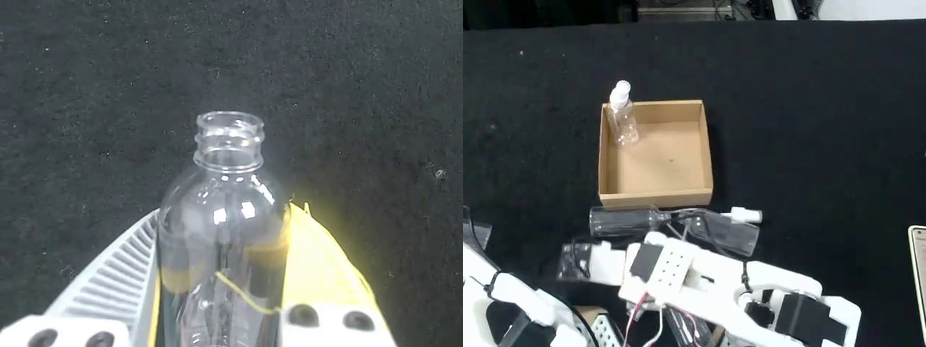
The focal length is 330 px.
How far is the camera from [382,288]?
222mm

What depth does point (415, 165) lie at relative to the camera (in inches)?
9.45

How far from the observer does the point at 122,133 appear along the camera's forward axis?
189 mm

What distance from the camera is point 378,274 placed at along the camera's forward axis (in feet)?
0.730

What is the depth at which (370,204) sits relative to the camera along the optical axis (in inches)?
8.95

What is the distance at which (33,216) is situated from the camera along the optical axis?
0.587 feet

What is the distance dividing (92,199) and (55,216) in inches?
0.85

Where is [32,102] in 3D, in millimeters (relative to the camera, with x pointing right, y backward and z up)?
(-106, -184, 37)

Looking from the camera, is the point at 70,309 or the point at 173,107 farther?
the point at 173,107

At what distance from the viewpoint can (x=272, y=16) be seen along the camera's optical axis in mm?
226

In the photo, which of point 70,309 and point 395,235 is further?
point 395,235

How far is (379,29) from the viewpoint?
9.62 inches

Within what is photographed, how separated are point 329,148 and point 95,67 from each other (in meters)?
0.158

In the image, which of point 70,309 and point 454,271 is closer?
point 70,309

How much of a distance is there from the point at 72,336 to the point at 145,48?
17.3cm

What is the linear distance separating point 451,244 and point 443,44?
15.6cm

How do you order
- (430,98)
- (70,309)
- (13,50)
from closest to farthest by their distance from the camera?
(70,309) → (13,50) → (430,98)

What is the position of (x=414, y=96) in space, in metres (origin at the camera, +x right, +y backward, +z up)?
(0.143, -0.248, 0.055)

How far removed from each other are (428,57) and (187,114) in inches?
7.77

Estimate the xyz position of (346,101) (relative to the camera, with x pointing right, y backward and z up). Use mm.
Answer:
(87, -231, 48)

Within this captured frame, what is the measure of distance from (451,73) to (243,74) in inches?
6.59

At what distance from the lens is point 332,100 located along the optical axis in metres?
0.228

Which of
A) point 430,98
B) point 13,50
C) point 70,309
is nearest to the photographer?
point 70,309
